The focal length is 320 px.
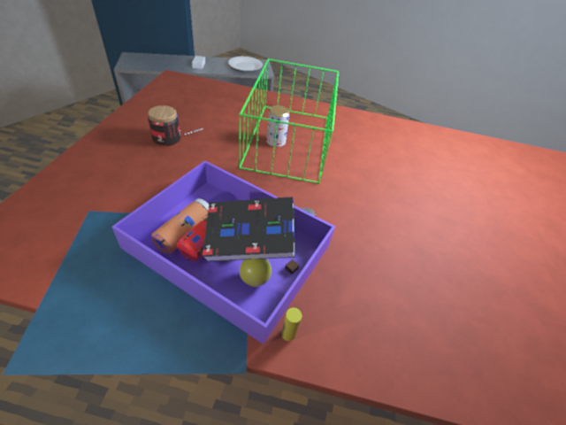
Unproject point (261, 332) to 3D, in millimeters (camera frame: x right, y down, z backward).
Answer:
(-41, 224, -600)

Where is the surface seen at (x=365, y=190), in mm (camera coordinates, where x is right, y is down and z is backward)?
(254, -67, -986)

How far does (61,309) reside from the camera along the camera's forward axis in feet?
2.077

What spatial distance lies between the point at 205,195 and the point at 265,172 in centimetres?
20.2

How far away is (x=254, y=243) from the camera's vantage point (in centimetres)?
66.5

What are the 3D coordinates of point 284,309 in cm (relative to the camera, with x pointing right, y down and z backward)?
(0.3, 19.9, -66.0)

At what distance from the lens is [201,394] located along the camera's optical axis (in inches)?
51.95

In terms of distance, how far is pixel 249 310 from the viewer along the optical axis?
671mm

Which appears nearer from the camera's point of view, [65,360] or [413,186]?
[65,360]

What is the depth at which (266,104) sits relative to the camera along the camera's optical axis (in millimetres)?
1294

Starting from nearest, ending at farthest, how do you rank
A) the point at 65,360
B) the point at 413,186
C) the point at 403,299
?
the point at 65,360, the point at 403,299, the point at 413,186

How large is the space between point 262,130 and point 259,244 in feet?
2.010

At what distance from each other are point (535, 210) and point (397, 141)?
48.9 cm

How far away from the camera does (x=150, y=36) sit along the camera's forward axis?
195.8cm

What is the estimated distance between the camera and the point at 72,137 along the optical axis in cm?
238.8

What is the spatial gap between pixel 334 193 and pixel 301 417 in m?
0.954

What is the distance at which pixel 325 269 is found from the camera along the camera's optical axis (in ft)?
2.517

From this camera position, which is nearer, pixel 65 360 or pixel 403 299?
pixel 65 360

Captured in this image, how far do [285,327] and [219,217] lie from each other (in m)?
0.269

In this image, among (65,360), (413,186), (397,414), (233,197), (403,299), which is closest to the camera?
(65,360)

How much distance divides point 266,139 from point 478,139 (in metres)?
0.855

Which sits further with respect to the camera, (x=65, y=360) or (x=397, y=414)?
(x=397, y=414)

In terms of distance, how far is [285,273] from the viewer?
0.744 m
